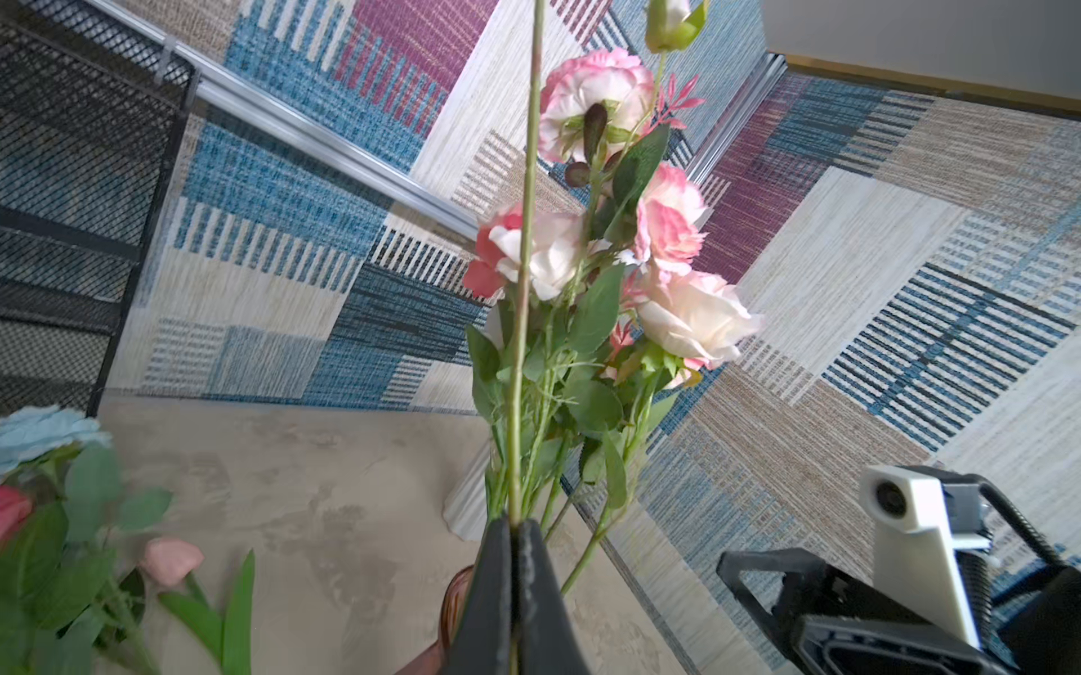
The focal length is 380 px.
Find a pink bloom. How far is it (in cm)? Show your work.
Pixel: (170, 556)
Edges: (149, 541), (188, 573)
Size in pixels = √((188 − 149)² + (573 − 541)²) = 50 px
True size ≈ 4.4 cm
Depth = focal length × true size ÷ size in pixels = 380 × 4.4 ÷ 50 = 33.4 cm
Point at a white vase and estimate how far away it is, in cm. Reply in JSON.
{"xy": [467, 504], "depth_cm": 57.8}
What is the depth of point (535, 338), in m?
0.24
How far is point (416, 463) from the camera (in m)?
0.66
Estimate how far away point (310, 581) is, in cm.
42.2
